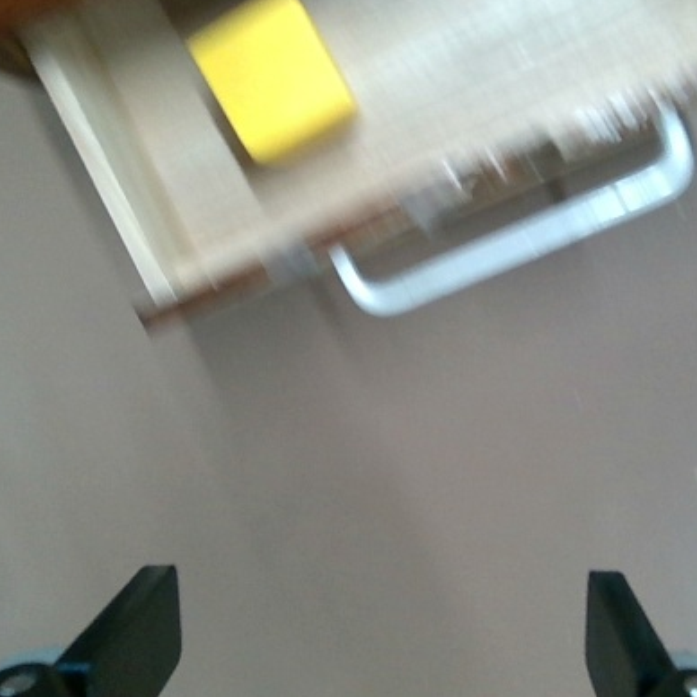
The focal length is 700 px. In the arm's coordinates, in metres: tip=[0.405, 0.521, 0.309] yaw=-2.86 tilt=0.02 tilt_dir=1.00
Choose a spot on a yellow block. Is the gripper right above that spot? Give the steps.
Yellow block: pixel (272, 72)
Going straight down, the gripper lands at: (424, 361)
Offset right in the picture ~ -0.056 m
Offset up in the picture ~ 0.151 m
Picture right, in the arm's axes = (cos(yaw), sin(yaw)) = (cos(-2.86), sin(-2.86)) = (-0.961, -0.278)
Picture up, in the arm's axes = (-sin(yaw), cos(yaw)) = (0.278, -0.961)
Move = offset right * picture right + offset up * picture up = -0.056 * (-0.961, -0.278) + 0.151 * (0.278, -0.961) = (0.096, -0.130) m
Goal = tip + move = (0.405, 0.521) + (0.096, -0.130) = (0.501, 0.391) m
Length of the move = sqrt(0.096**2 + (-0.130)**2) = 0.162 m
Lined up (within 0.02 m)? 0.162 >= 0.02, so no
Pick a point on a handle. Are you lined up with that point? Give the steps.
Handle: pixel (521, 243)
Going straight down, the gripper lands at: (424, 361)
Offset right in the picture ~ 0.048 m
Offset up in the picture ~ 0.080 m
Picture right, in the arm's axes = (cos(yaw), sin(yaw)) = (cos(-2.86), sin(-2.86)) = (-0.961, -0.278)
Picture up, in the arm's axes = (-sin(yaw), cos(yaw)) = (0.278, -0.961)
Move = offset right * picture right + offset up * picture up = 0.048 * (-0.961, -0.278) + 0.080 * (0.278, -0.961) = (-0.024, -0.090) m
Goal = tip + move = (0.405, 0.521) + (-0.024, -0.090) = (0.381, 0.431) m
Length of the move = sqrt((-0.024)**2 + (-0.090)**2) = 0.093 m
Lined up (within 0.02 m)? 0.093 >= 0.02, so no
